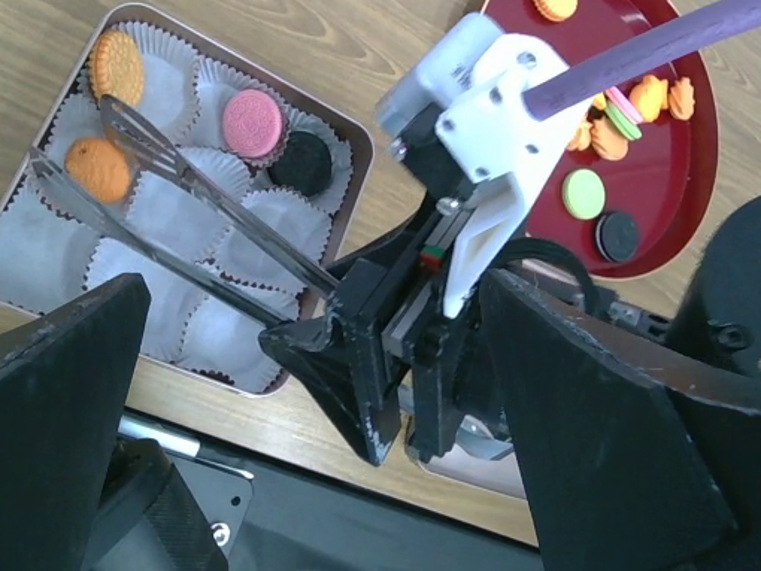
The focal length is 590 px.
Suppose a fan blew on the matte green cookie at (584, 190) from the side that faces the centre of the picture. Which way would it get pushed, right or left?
right
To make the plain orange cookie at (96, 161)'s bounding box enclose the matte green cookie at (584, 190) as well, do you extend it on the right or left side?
right
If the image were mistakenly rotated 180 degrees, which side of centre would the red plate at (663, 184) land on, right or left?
left
